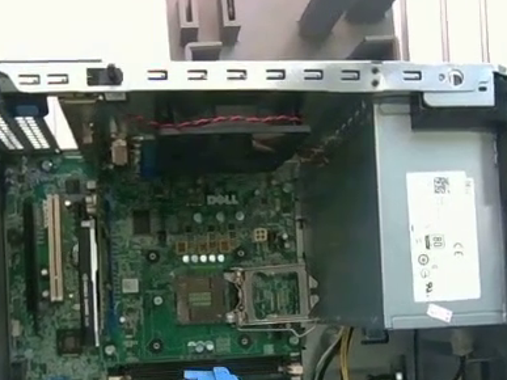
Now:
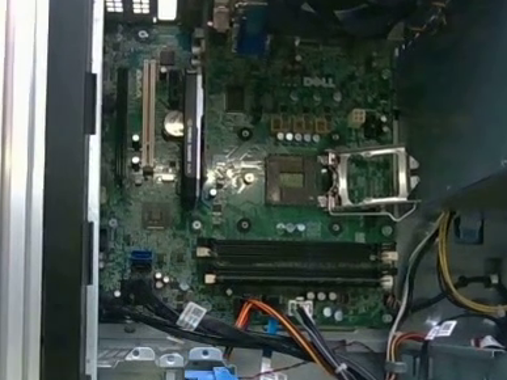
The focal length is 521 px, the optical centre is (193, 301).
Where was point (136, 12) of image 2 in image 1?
[36, 148]
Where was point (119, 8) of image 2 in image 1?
[19, 146]
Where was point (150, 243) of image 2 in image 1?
[65, 369]
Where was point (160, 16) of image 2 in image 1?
[62, 147]
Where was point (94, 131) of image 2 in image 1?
out of view
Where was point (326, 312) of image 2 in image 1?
out of view
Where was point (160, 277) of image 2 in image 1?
out of view
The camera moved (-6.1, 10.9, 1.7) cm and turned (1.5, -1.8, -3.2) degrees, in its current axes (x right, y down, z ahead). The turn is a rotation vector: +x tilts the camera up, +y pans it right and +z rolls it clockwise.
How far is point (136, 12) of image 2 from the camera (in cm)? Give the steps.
Same point in image 1: (36, 148)
Lens distortion: small
Without the rotation = (36, 148) rotated by (-1.5, 1.8, 3.2) degrees = (63, 156)
Parallax in y = 156 - 12 = 144 px
Pixels from centre = 156 - 301 = -145 px
Depth = (focal length × move down - pixels from centre × move ahead) / parallax = (521 × 10.9 - (-145) × 1.7) / 144 = (5678.9 - (-246.5)) / 144 = 5925.4 / 144 = 41.1 cm
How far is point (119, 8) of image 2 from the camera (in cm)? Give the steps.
Same point in image 1: (19, 146)
Lens distortion: small
Without the rotation = (19, 146) rotated by (-1.5, 1.8, 3.2) degrees = (47, 153)
Parallax in y = 153 - 8 = 145 px
Pixels from centre = 153 - 301 = -148 px
Depth = (focal length × move down - pixels from centre × move ahead) / parallax = (521 × 10.9 - (-148) × 1.7) / 145 = (5678.9 - (-251.6)) / 145 = 5930.5 / 145 = 40.9 cm
